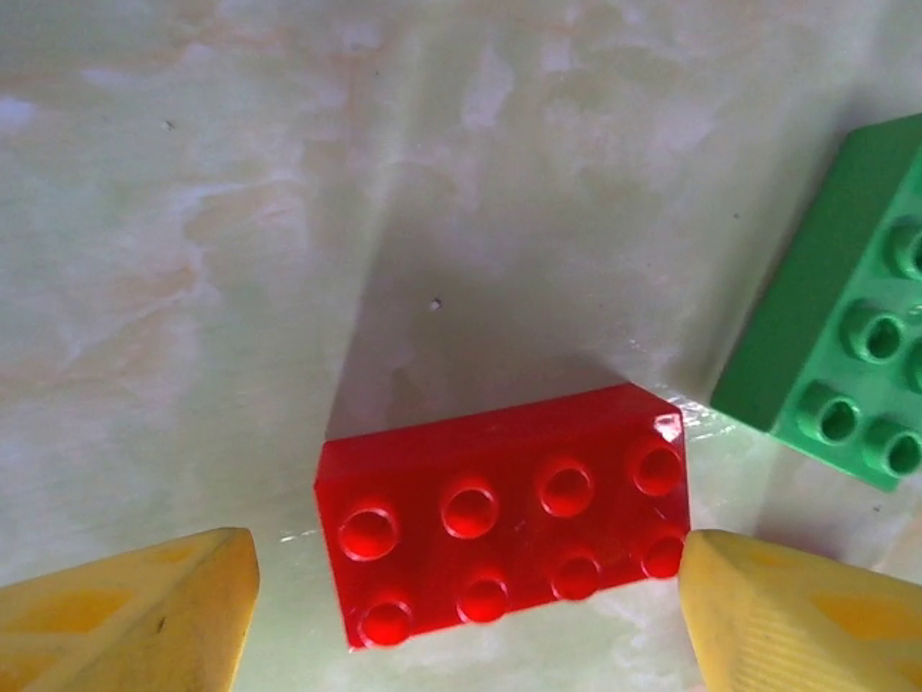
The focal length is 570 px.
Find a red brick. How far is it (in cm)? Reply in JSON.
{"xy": [504, 505], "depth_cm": 9.3}
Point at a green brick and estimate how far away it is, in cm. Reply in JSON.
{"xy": [842, 319], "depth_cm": 10.0}
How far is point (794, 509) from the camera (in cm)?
12.7
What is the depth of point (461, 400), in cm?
11.1
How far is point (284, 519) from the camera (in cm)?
10.9
